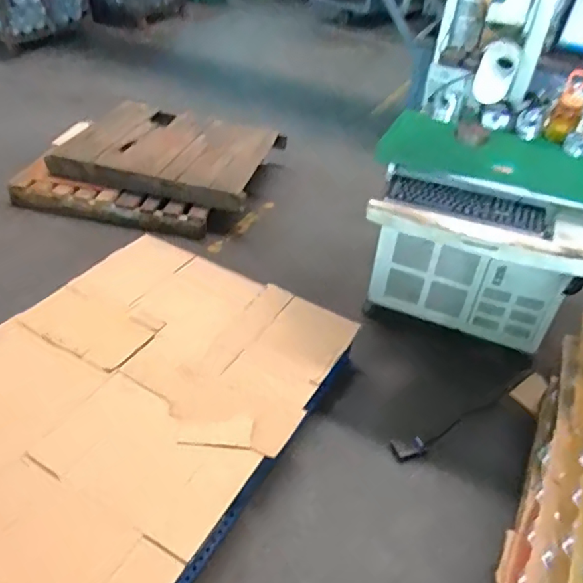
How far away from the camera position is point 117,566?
3.994 ft

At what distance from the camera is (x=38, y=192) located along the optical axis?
263.5 cm

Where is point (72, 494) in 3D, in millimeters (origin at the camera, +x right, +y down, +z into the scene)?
(-585, 543, 1386)

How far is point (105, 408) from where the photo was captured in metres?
1.571

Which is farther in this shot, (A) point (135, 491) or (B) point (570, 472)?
(A) point (135, 491)

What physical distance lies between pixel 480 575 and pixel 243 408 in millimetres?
797

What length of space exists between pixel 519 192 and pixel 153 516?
134.3cm

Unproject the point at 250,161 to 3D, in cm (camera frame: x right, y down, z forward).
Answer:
(-20.8, -66.2, 263.6)

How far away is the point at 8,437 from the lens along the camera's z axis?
149.5cm

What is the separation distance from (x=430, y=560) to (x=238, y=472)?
0.595 metres

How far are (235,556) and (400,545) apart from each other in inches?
18.19

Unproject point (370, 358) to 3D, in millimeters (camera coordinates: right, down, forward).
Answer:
(336, 283, 2193)

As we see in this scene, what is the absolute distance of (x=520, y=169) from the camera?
1.594 m

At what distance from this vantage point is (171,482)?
1.395 m

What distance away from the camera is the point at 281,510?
5.013ft

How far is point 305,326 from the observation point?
6.129 feet

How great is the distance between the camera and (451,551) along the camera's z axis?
1.446 m

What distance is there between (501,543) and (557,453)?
30.5 cm

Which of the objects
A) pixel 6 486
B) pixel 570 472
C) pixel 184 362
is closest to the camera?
pixel 570 472

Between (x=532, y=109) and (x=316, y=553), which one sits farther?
(x=532, y=109)

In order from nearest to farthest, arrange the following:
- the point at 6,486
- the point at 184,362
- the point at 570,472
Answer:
1. the point at 570,472
2. the point at 6,486
3. the point at 184,362

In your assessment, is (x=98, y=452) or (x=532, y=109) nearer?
(x=98, y=452)

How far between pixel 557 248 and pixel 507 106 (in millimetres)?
654
